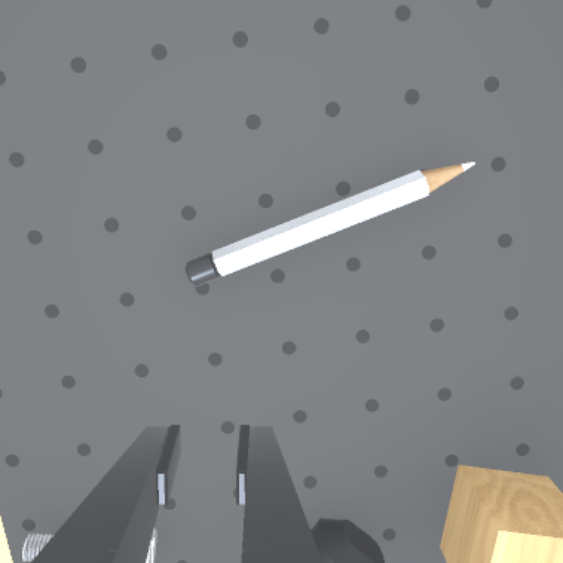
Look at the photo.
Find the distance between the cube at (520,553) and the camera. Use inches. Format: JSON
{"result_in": 6.2}
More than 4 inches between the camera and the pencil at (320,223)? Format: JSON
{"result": true}
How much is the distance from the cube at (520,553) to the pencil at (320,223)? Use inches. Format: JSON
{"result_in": 4.2}
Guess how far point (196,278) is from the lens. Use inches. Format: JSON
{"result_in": 6.2}
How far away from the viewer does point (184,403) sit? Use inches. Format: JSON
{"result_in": 7.0}
